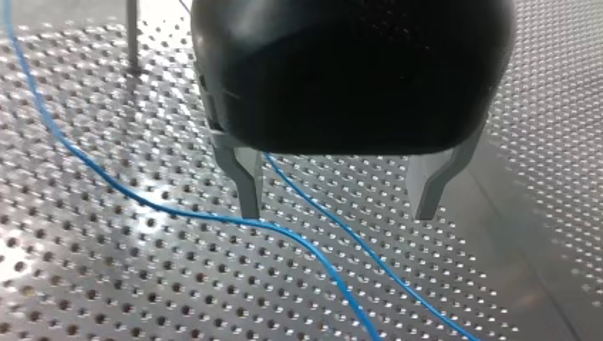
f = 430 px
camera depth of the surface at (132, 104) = 41 cm
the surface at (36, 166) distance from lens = 36 cm
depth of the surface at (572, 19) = 75 cm
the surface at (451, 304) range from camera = 43 cm
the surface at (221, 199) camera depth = 40 cm
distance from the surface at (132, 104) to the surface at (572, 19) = 74 cm
